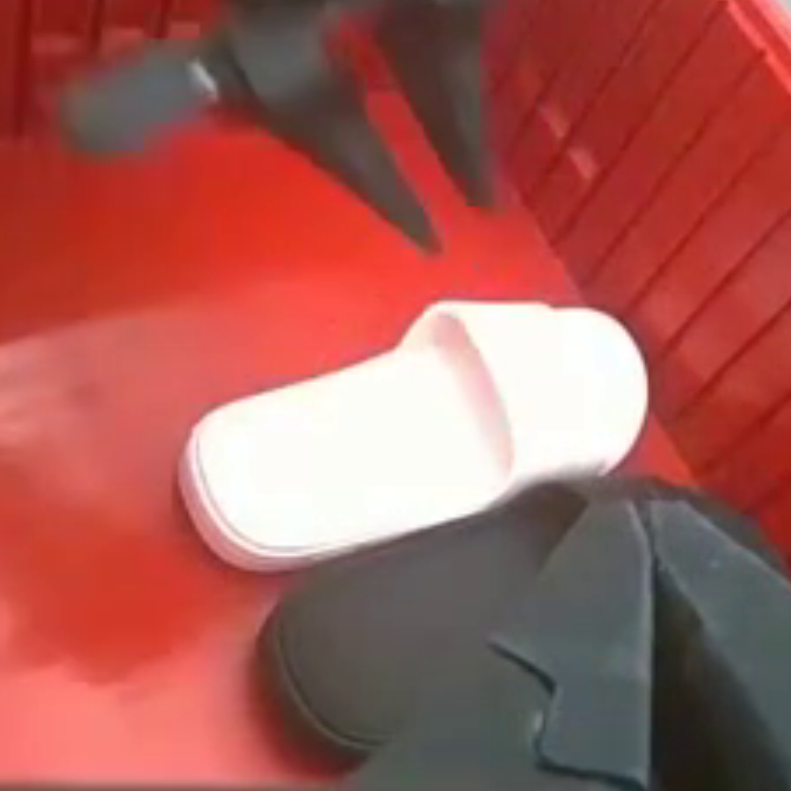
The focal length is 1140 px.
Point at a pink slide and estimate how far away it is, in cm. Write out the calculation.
Pixel: (414, 425)
Edges: (388, 351), (442, 521)
Apparent size = sqrt((442 - 388)^2 + (521 - 351)^2) = 178 px
Actual size ≈ 8.8 cm
Distance = focal length * actual size / apparent size = 1140 * 8.8 / 178 = 56.4 cm
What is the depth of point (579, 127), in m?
0.635
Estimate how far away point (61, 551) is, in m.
0.465
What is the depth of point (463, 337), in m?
0.538
